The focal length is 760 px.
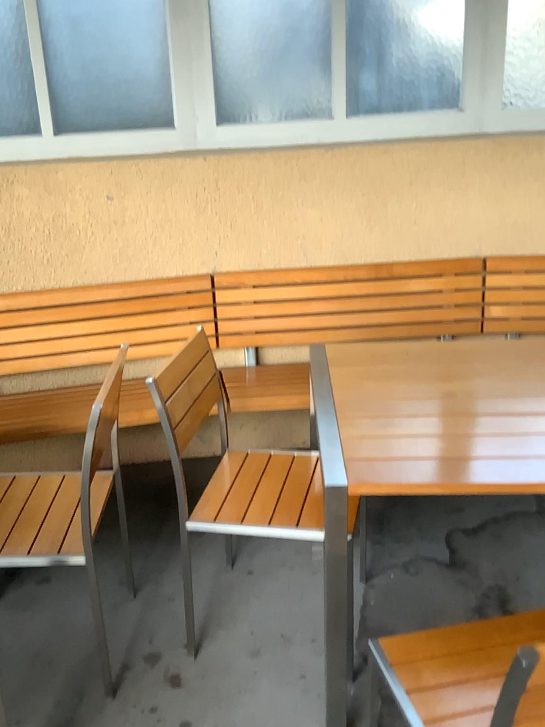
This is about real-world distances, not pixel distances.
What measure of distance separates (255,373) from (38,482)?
906mm

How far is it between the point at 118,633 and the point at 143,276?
1.37 meters

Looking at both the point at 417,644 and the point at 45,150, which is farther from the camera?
the point at 45,150

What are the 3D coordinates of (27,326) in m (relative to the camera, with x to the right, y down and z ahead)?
(-0.93, -0.14, 2.88)

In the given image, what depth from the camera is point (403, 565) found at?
2.52 metres

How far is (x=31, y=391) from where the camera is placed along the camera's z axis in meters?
2.68

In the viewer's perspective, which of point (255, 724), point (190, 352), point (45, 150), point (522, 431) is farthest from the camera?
point (45, 150)

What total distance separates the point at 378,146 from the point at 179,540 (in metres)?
1.67

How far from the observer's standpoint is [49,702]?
2.00 meters

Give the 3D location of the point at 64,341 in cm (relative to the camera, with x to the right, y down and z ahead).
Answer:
(-81, -9, 293)

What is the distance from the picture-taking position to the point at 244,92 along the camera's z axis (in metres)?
3.02

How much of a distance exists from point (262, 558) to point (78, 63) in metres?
1.95

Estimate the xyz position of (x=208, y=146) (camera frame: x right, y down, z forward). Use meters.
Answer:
(-0.25, -0.84, 2.94)

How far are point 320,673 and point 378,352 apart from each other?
3.08 ft

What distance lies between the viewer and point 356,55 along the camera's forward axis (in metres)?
3.02

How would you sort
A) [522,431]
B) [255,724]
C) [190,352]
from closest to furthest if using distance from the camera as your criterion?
[522,431] < [255,724] < [190,352]

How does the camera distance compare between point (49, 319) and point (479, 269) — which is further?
point (479, 269)

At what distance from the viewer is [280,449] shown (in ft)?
10.1

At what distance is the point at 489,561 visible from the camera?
100 inches

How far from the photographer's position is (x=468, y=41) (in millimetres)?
2971

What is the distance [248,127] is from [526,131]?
109cm

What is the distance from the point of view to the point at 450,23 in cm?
299

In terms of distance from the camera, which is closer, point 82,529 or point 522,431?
point 522,431
